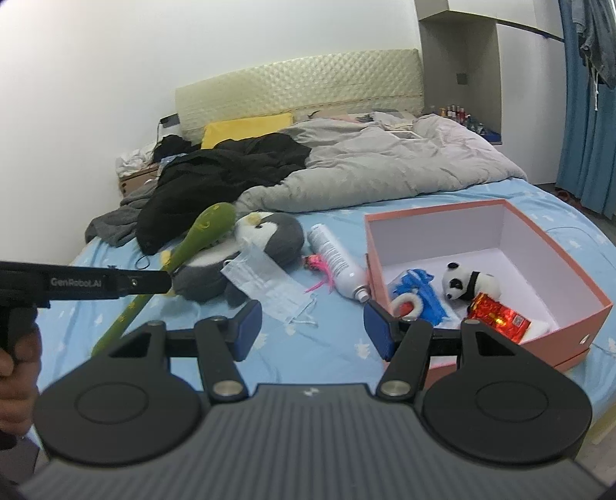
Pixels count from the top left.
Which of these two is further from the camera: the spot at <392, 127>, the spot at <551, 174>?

The spot at <551, 174>, I'd say.

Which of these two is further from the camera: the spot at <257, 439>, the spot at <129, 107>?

The spot at <129, 107>, I'd say.

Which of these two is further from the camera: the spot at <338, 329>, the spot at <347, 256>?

The spot at <347, 256>, I'd say.

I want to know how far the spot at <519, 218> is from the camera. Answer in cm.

The depth is 44 centimeters.

